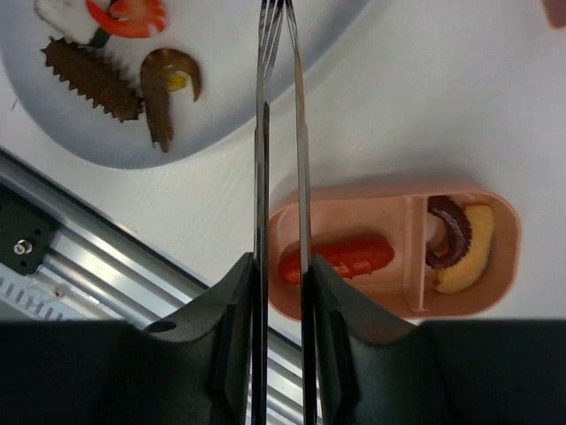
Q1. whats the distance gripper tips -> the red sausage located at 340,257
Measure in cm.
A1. 12.5 cm

